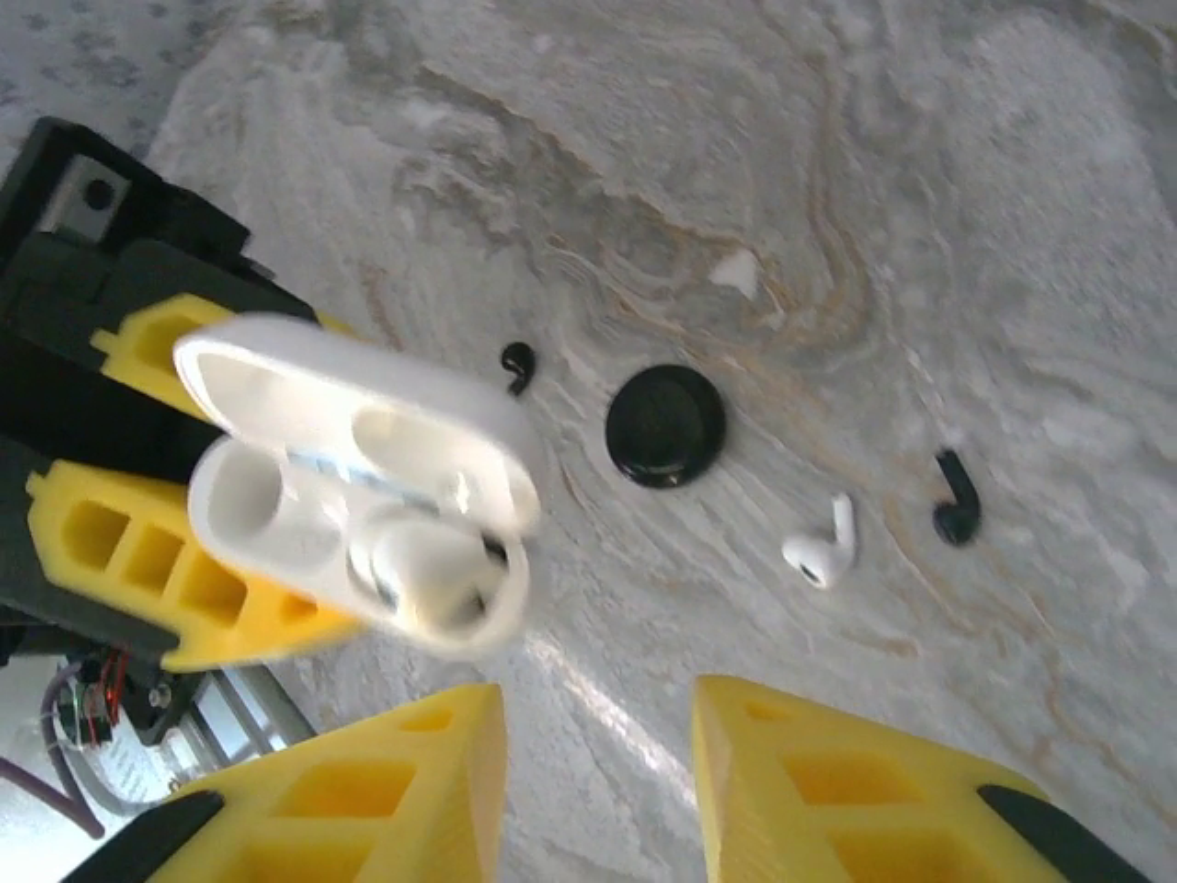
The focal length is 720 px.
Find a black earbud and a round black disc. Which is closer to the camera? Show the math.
Black earbud: at (953, 497), depth ≈ 23.5 cm
Round black disc: at (664, 424), depth ≈ 27.3 cm
Compare the depths: 23.5 < 27.3
Closer to the camera: black earbud
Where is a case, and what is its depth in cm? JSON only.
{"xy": [348, 488], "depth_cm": 11.1}
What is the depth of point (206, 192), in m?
0.513
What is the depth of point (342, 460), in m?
0.107
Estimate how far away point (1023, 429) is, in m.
0.228
